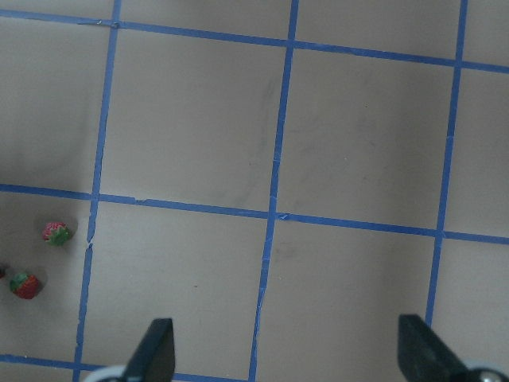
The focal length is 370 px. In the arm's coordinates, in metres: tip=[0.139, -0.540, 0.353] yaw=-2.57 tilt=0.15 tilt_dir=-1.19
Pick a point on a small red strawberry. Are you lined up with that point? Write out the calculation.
Small red strawberry: at (56, 234)
Going straight down, the gripper lands at: (261, 245)
Error right in the image ≈ -0.264 m
Error up in the image ≈ 0.025 m
Image right, in the arm's axes = (cos(yaw), sin(yaw)) = (cos(-2.57), sin(-2.57)) = (-0.841, -0.541)
Image up, in the arm's axes = (-sin(yaw), cos(yaw)) = (0.541, -0.841)
Move = error right · image right + error up · image up = -0.264 · (-0.841, -0.541) + 0.025 · (0.541, -0.841) = (0.236, 0.122) m
Goal = tip + move = (0.139, -0.540) + (0.236, 0.122) = (0.375, -0.418) m
Length of the move = √(0.236² + 0.122²) = 0.266 m
Lined up (within 0.02 m)? 0.266 ≥ 0.02, so no
